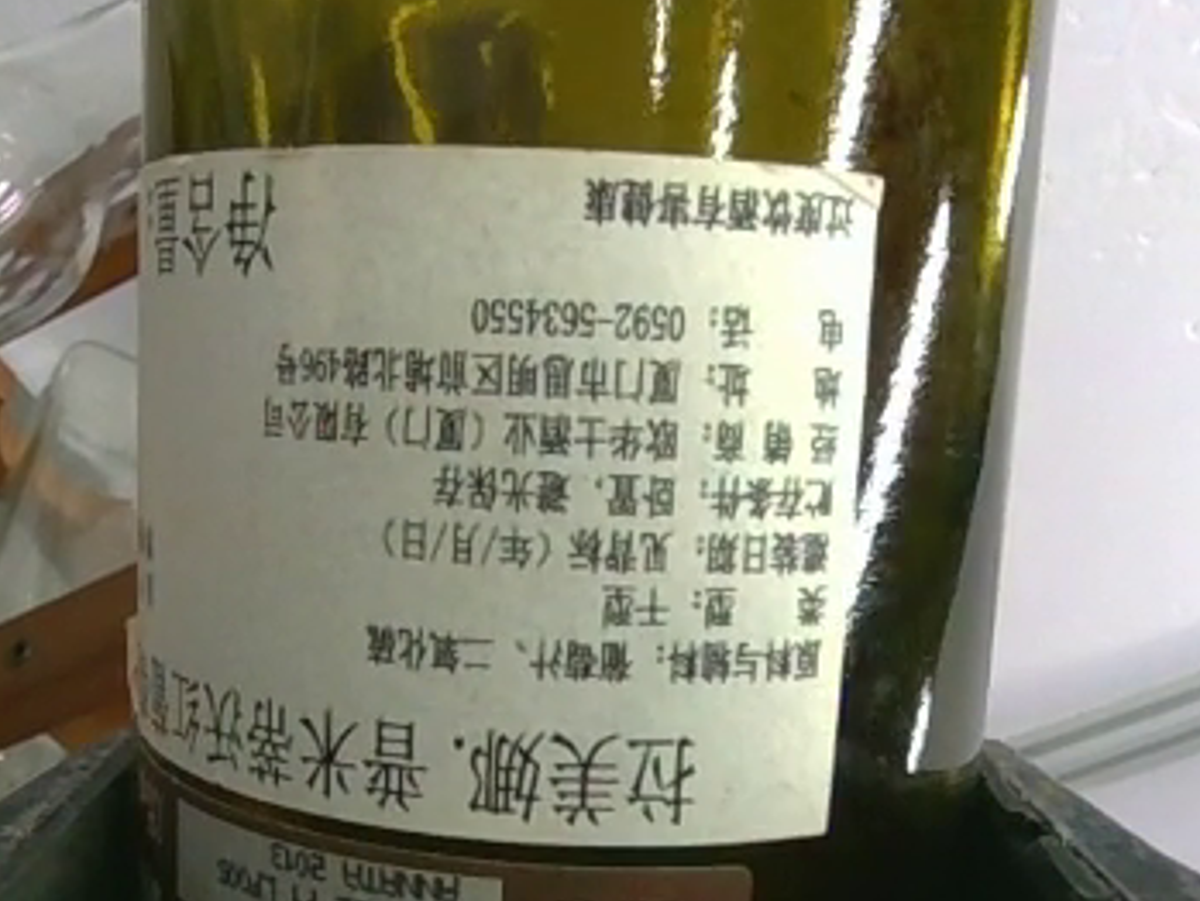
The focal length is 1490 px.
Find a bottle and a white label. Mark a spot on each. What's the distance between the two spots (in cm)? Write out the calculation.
Bottle: pixel (600, 36), depth ≈ 9.3 cm
White label: pixel (507, 349), depth ≈ 9.6 cm
Difference across the image ≈ 2.0 cm
Depth difference = 9.6 - 9.3 = 0.3 cm
Straight-line distance = √(difference across the image² + depth difference²) = √(2.0² + 0.3²) = 2.0 cm
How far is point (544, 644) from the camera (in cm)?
9.9
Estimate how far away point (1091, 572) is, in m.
0.76
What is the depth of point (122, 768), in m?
0.13
